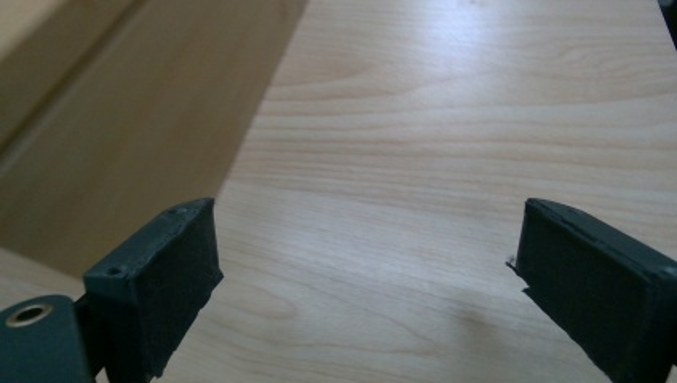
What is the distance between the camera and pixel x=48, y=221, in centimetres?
About 8.5 centimetres

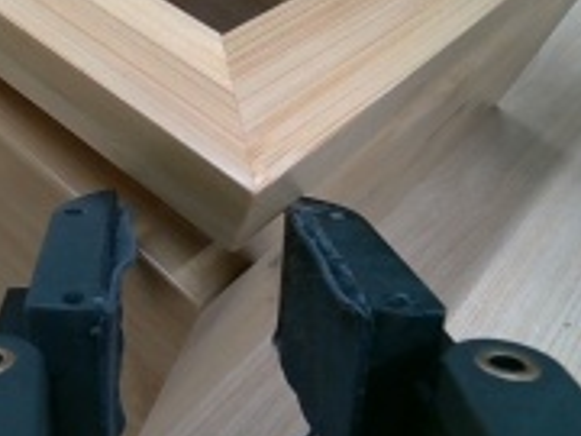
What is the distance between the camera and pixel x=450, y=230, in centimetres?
About 25.3 centimetres

